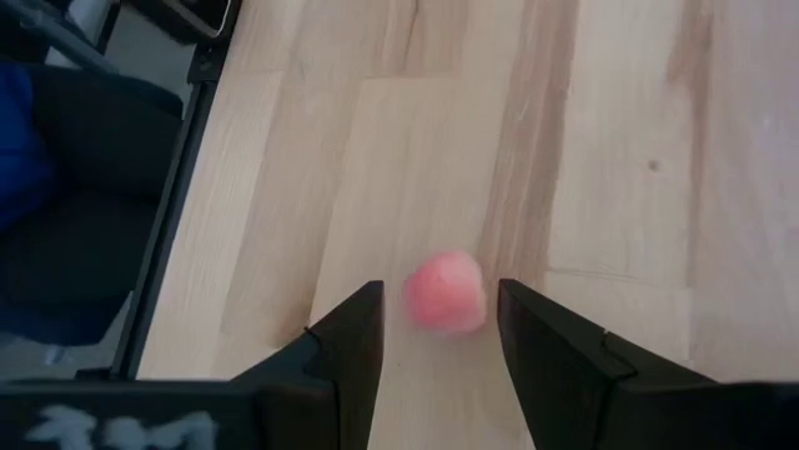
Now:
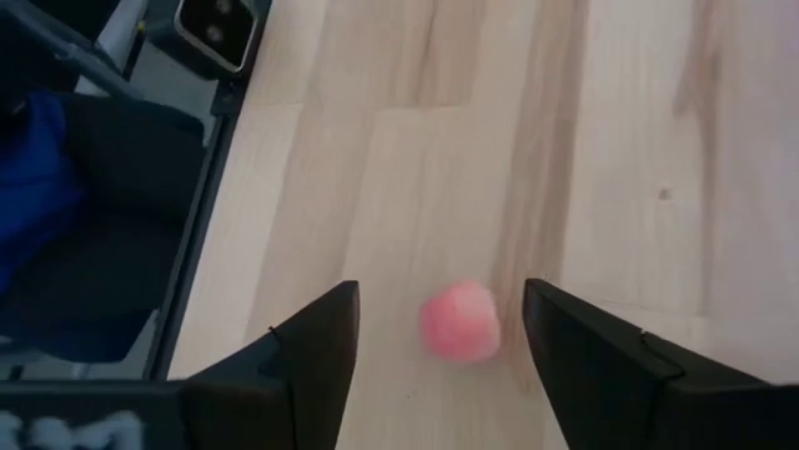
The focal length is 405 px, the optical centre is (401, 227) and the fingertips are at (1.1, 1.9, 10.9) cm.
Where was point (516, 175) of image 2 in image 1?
[505, 145]
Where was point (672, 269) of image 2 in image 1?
[659, 241]
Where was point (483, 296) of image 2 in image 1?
[469, 267]
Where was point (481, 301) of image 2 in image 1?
[467, 271]
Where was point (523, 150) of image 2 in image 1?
[513, 119]
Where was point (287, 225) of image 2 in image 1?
[268, 199]
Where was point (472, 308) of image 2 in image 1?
[458, 279]
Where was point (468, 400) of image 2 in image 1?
[452, 373]
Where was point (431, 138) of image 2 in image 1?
[417, 106]
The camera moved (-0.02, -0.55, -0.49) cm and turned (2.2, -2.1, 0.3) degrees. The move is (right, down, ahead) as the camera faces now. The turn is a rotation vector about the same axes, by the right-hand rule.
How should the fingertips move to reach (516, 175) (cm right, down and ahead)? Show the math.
Same point in image 1: (505, 145)
Lens distortion: small
Without the rotation = (505, 145) rotated by (-2.2, 2.1, -0.3) degrees = (520, 160)
Parallax in y = 160 - 175 = -15 px
Pixels from centre = 160 - 227 = -67 px
Depth = (focal length * move down - pixels from centre * move ahead) / parallax = (405 * (-0.55) - (-67) * (-0.49)) / (-15) = (-222.75 - 32.83) / (-15) = -255.58 / (-15) = 17.0 cm
Right of the camera = (x - centre x) * depth / focal length = (516 - 401) * 17.0 / 405 = 4.8 cm
Down from the camera = (y - centre y) * depth / focal length = (175 - 227) * 17.0 / 405 = -2.2 cm
From the fingertips = (right, down, depth) - fingertips = (4.8, -2.2, 17.0) - (1.1, 1.9, 10.9) = (3.7, -4.1, 6.1) cm
Is that point where the fingertips would close? no
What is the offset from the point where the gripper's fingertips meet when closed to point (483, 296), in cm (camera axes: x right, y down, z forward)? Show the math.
Same point in image 1: (469, 267)
Lens distortion: small
Without the rotation = (469, 267) rotated by (-2.2, 2.1, -0.3) degrees = (485, 283)
Parallax in y = 283 - 296 = -13 px
Pixels from centre = 283 - 227 = 56 px
Depth = (focal length * move down - pixels from centre * move ahead) / parallax = (405 * (-0.55) - 56 * (-0.49)) / (-13) = (-222.75 - (-27.44)) / (-13) = -195.31 / (-13) = 15.0 cm
Right of the camera = (x - centre x) * depth / focal length = (483 - 401) * 15.0 / 405 = 3.0 cm
Down from the camera = (y - centre y) * depth / focal length = (296 - 227) * 15.0 / 405 = 2.6 cm
From the fingertips = (right, down, depth) - fingertips = (3.0, 2.6, 15.0) - (1.1, 1.9, 10.9) = (1.9, 0.7, 4.1) cm
Is that point where the fingertips would close? no
